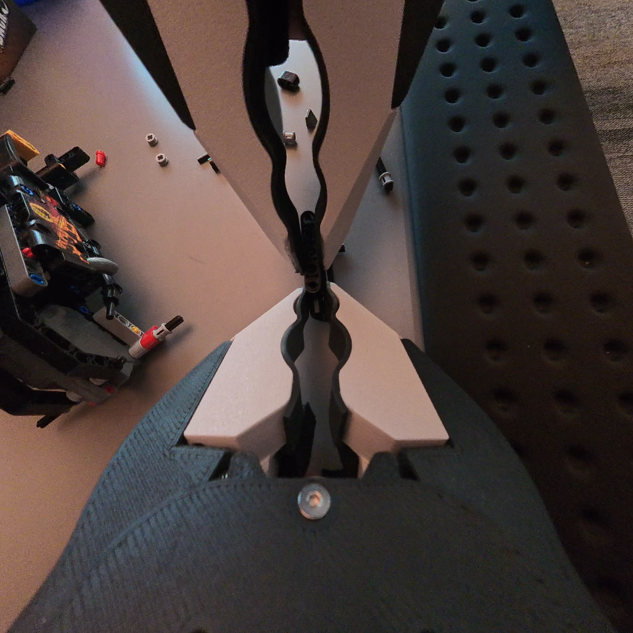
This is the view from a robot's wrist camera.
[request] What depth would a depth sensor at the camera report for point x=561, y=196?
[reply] 13.4 centimetres.
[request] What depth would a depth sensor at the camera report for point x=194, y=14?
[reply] 6.6 centimetres.
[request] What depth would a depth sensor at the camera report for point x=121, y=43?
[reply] 23.9 centimetres.
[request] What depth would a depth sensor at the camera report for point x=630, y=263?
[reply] 12.2 centimetres.
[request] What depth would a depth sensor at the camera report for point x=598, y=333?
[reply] 11.6 centimetres.
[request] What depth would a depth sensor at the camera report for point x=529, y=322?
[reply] 12.1 centimetres.
